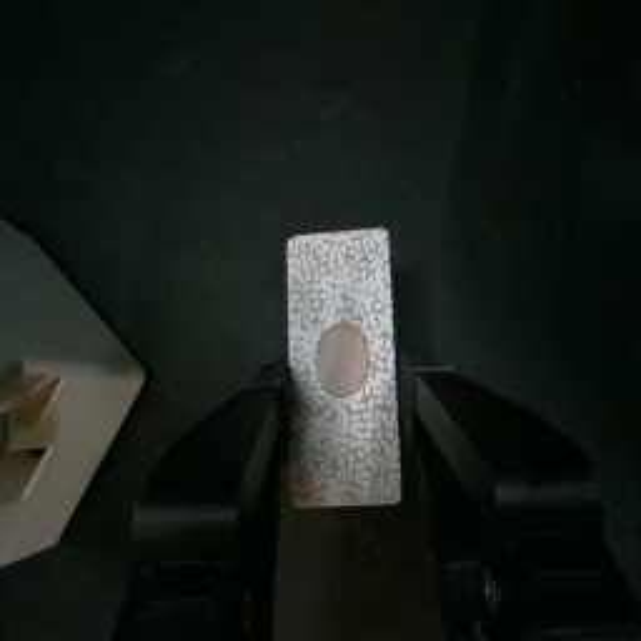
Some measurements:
Input: I want to know how far point (376, 356) is from the camera. I need it in millimetres.
Output: 125
Input: What is the true 3D distance from point (48, 221) to point (106, 552)? I need it in millimetres.
Output: 133
Input: How far does the camera sit from the rice at (341, 301)? I need it in millimetres.
Output: 128
Input: which is nearer, point (594, 562) or point (204, 224)
Output: point (594, 562)
Input: Camera-to-point (106, 552) range? I need it in millimetres.
Output: 179
Input: For this image, determine the depth of point (48, 221). I need it in millimetres.
Output: 209
Input: I'm wondering how far point (594, 562) is from the rice at (341, 301). I need it in millimetres.
Output: 81
Input: What's the depth to point (271, 389)? I need it in millimetres.
Output: 110
